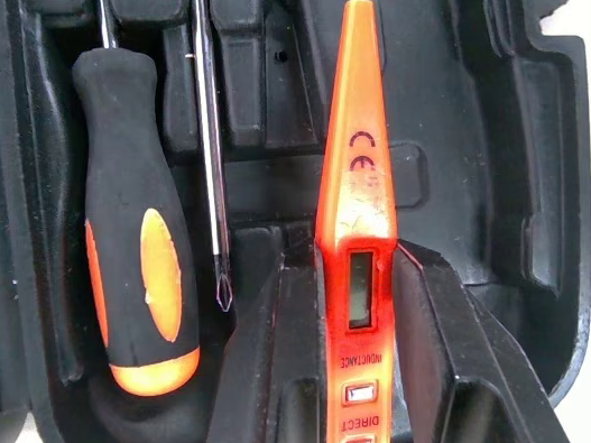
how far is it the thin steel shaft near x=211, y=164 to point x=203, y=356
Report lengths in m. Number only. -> 0.049
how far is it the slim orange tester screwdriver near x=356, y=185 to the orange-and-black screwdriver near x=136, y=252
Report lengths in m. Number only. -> 0.052
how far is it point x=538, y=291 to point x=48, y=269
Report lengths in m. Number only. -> 0.127
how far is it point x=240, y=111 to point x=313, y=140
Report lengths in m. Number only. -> 0.020
